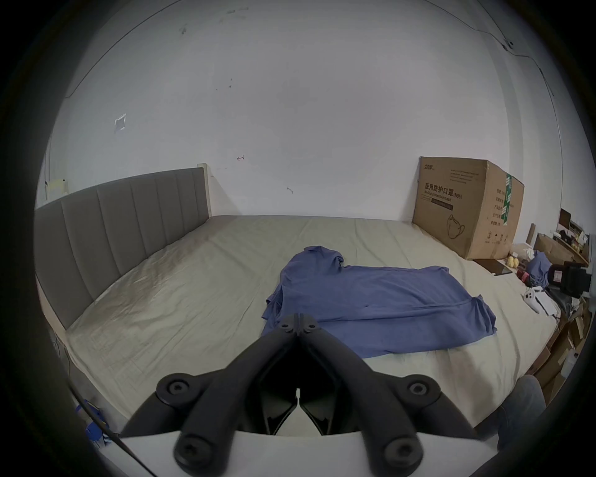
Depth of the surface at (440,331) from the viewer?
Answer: I'd estimate 29 cm.
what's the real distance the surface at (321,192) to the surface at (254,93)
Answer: Looks like 82 cm.
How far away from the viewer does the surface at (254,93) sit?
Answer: Somewhere near 87 cm.
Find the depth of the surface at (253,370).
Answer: Close to 6 cm.
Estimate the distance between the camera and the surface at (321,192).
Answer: That's 113 cm.
